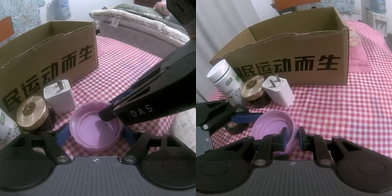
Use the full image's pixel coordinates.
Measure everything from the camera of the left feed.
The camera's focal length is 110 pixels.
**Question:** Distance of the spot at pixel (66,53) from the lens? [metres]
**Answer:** 0.175 metres

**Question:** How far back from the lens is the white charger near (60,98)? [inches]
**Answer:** 6.3 inches

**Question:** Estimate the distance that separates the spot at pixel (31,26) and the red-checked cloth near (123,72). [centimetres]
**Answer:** 167.4 centimetres

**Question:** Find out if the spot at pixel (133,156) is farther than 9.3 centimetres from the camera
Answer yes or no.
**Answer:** No

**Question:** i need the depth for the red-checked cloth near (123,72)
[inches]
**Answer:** 9.5 inches

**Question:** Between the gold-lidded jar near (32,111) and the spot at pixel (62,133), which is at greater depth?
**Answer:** The gold-lidded jar near (32,111)

